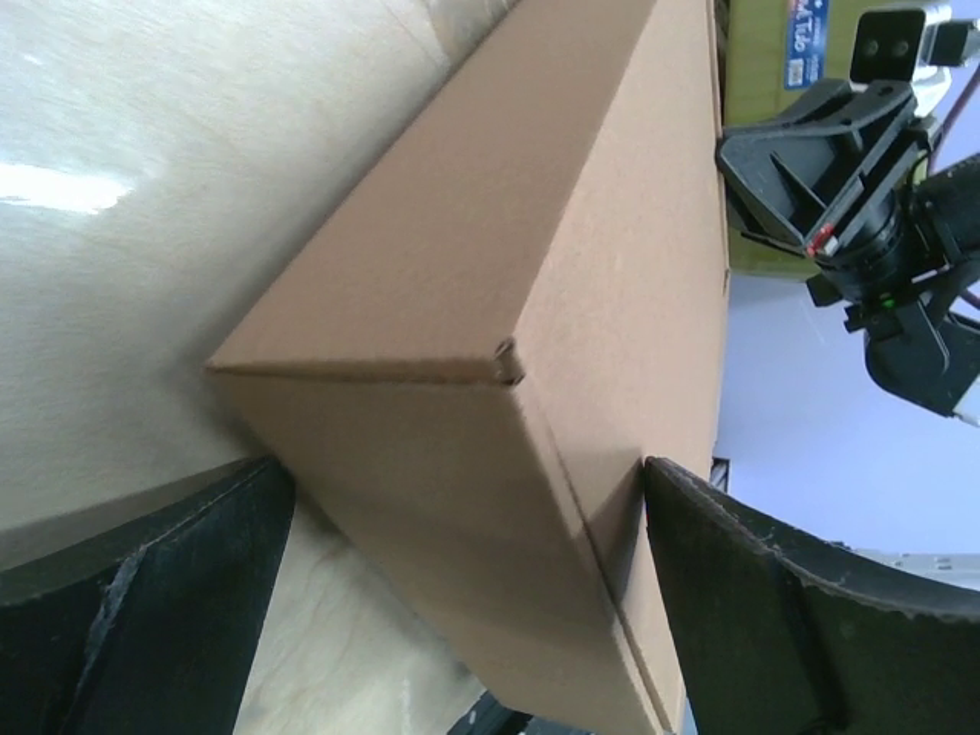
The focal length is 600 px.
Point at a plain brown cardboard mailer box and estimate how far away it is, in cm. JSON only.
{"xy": [495, 333], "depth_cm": 8.3}
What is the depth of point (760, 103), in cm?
49.7
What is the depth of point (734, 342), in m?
0.772
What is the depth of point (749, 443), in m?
0.786
